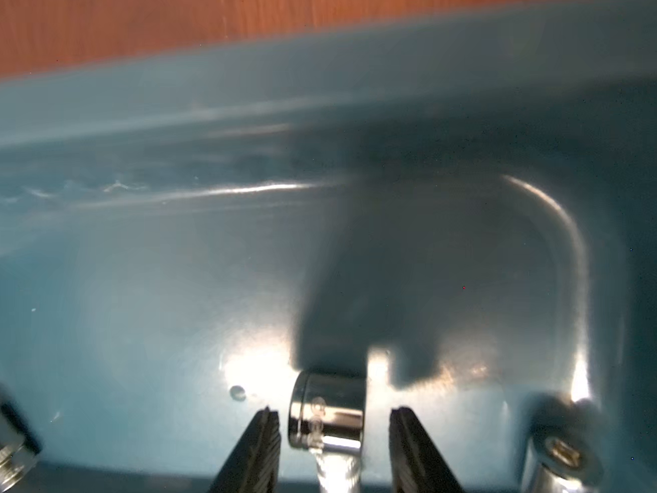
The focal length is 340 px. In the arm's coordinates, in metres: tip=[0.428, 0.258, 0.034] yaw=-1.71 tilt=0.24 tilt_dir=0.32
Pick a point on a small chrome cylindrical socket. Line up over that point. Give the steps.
Small chrome cylindrical socket: pixel (327, 405)
Spot straight below the gripper: (343, 432)
Error right in the image ≈ -0.005 m
Error up in the image ≈ 0.005 m
Image right, in the arm's axes = (cos(yaw), sin(yaw)) = (cos(-1.71), sin(-1.71)) = (-0.139, -0.990)
Image up, in the arm's axes = (-sin(yaw), cos(yaw)) = (0.990, -0.139)
Move = error right · image right + error up · image up = -0.005 · (-0.139, -0.990) + 0.005 · (0.990, -0.139) = (0.006, 0.004) m
New position = tip + move = (0.428, 0.258) + (0.006, 0.004) = (0.434, 0.262) m
Length of the move = √(0.006² + 0.004²) = 0.007 m
Lined up already (within 0.02 m)? 0.007 < 0.02, so yes
